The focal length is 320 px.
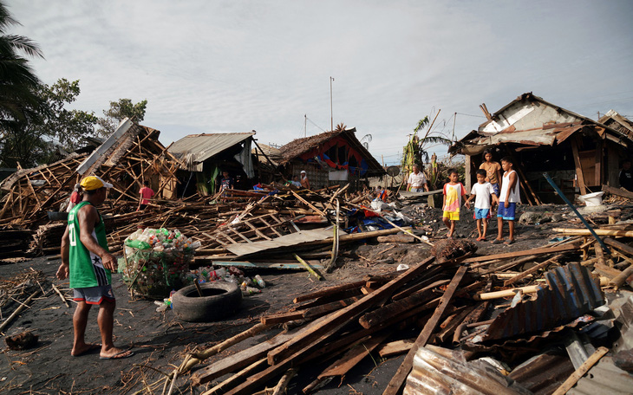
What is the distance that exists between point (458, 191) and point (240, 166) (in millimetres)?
10277

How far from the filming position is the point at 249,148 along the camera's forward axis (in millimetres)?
14484

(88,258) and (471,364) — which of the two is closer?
(471,364)

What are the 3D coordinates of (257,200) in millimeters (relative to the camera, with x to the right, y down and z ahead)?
(-1850, 95, 10031)

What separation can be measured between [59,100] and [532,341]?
109ft

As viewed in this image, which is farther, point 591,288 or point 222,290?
point 222,290

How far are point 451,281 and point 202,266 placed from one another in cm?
505

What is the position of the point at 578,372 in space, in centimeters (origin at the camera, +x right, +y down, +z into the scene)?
(183, 122, 224)

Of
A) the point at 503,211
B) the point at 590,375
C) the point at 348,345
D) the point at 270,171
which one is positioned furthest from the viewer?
the point at 270,171

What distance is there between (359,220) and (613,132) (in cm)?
916

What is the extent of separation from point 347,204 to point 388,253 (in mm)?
2659

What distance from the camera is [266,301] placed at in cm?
532

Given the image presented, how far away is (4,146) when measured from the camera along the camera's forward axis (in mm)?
23375

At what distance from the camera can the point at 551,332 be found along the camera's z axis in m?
2.69

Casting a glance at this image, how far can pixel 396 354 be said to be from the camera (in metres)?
3.23

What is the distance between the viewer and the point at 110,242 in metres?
8.67

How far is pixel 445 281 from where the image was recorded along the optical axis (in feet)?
13.7

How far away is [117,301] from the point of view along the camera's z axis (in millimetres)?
5375

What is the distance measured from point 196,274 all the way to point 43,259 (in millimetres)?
5884

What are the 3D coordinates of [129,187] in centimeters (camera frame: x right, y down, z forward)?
(-726, -39, 1252)

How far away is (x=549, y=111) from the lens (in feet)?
40.2

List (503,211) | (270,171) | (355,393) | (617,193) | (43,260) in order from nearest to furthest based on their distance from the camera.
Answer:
(355,393) < (617,193) < (503,211) < (43,260) < (270,171)

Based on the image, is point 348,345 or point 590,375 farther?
point 348,345
